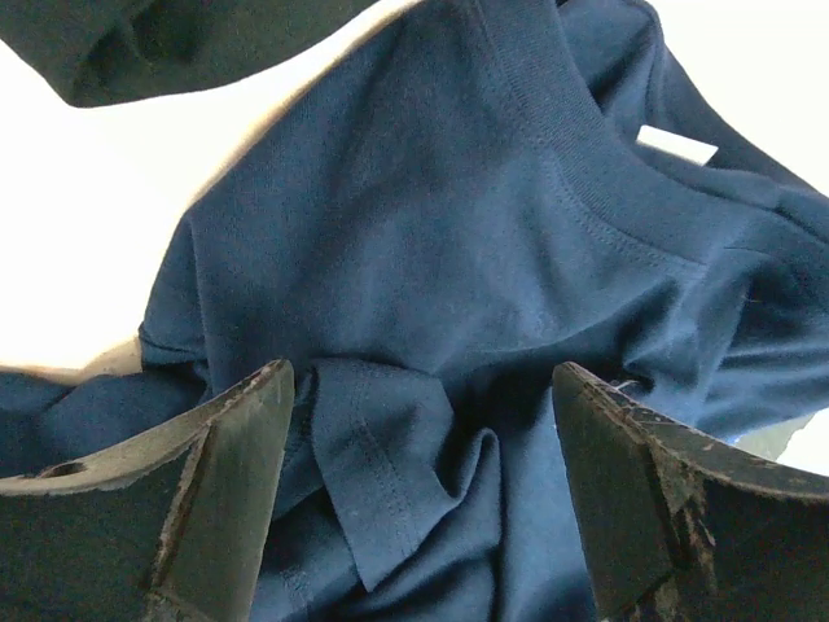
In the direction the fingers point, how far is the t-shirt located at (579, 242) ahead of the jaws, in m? 0.046 m
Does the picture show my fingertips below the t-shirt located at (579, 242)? yes
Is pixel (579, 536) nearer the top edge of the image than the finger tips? no
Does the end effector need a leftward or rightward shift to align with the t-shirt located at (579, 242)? right
